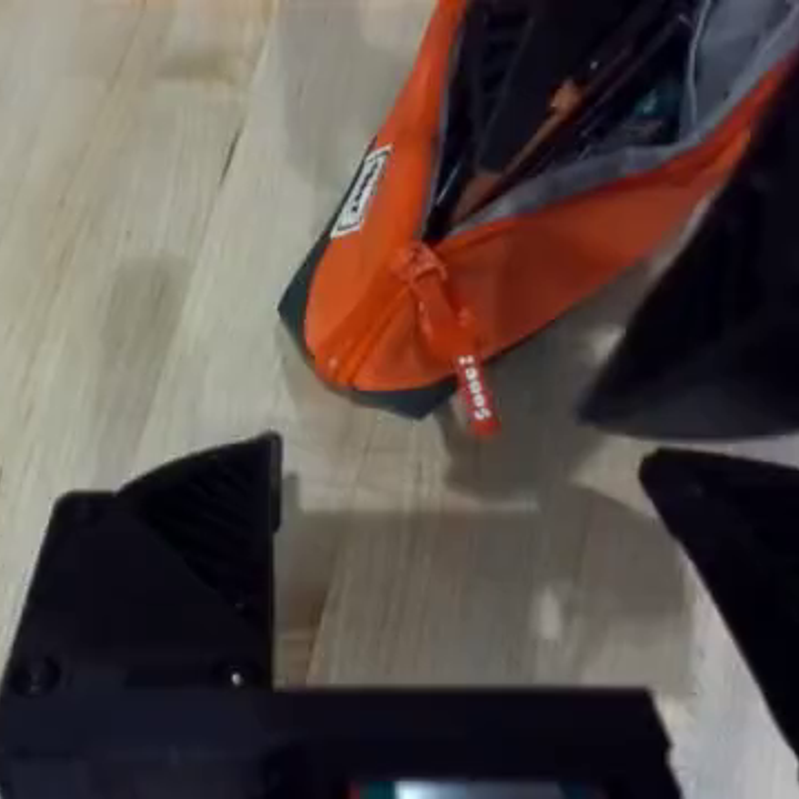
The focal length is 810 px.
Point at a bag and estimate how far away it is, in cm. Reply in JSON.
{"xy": [429, 285], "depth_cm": 25.7}
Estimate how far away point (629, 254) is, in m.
0.286
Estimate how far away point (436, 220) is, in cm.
25.1
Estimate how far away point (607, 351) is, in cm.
32.8
